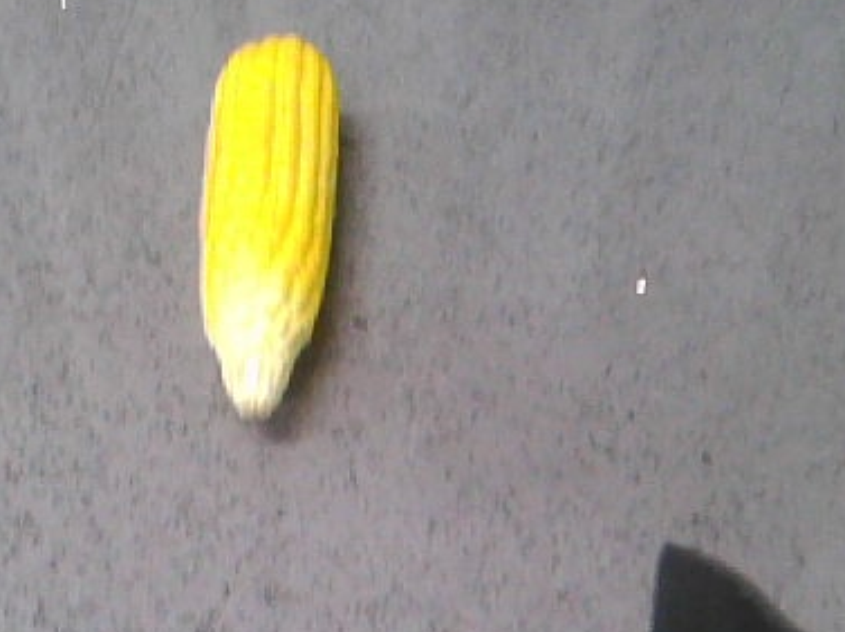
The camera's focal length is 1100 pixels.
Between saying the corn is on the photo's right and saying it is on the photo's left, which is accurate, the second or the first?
The second
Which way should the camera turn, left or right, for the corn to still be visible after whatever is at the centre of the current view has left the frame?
Left
